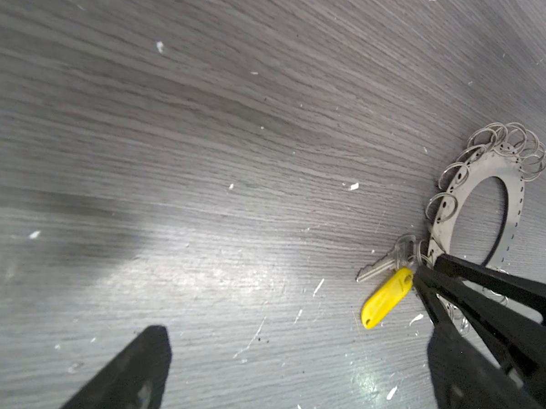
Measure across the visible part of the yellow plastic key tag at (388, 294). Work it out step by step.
True span ≈ 4.9 cm
Edge pixels: (362, 322), (412, 271)
Span in the image = √((412 − 362)² + (322 − 271)²) = 71 px
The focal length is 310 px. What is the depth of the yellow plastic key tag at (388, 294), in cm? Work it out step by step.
Distance from the camera = focal length × true span ÷ span in the image = 310 × 4.9 ÷ 71 = 21.4 cm
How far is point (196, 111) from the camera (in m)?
0.119
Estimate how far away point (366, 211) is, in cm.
18.2
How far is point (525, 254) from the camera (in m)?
0.326
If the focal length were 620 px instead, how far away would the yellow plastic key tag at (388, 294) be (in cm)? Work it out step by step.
Distance from the camera = focal length × true span ÷ span in the image = 620 × 4.9 ÷ 71 = 42.8 cm
